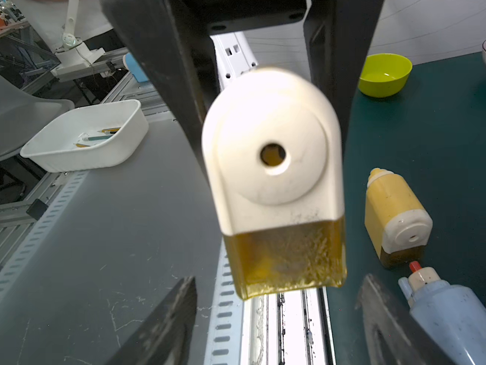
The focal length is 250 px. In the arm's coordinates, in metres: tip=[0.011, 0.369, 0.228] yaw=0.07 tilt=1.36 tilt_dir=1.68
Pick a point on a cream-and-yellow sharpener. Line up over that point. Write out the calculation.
Cream-and-yellow sharpener: pixel (272, 129)
Spot straight below the gripper: (276, 291)
Gap right in the picture ≈ 0.008 m
Gap up in the picture ≈ 0.017 m
Picture right, in the arm's axes = (cos(yaw), sin(yaw)) = (cos(0.07), sin(0.07)) = (0.998, 0.070)
Picture up, in the arm's axes = (-sin(yaw), cos(yaw)) = (-0.070, 0.998)
Move = gap right × picture right + gap up × picture up = 0.008 × (0.998, 0.070) + 0.017 × (-0.070, 0.998) = (0.007, 0.018) m
New position = tip + move = (0.011, 0.369) + (0.007, 0.018) = (0.018, 0.387) m
Length of the move = √(0.007² + 0.018²) = 0.019 m
Already lined up (within 0.02 m)? 0.019 < 0.02, so yes
